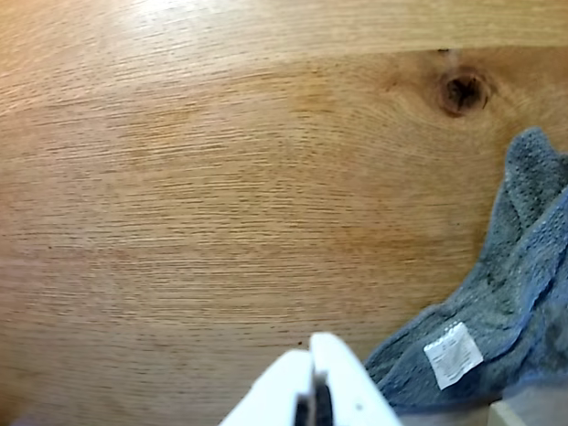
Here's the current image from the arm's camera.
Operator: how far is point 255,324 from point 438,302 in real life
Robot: approximately 8.4 cm
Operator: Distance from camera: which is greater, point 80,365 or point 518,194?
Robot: point 80,365
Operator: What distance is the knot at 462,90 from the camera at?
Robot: approximately 17.3 cm
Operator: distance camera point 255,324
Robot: approximately 18.6 cm
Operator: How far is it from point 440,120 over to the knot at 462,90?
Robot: approximately 1.9 cm
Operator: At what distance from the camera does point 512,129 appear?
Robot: approximately 17.2 cm
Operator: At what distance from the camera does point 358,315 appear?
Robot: approximately 18.1 cm
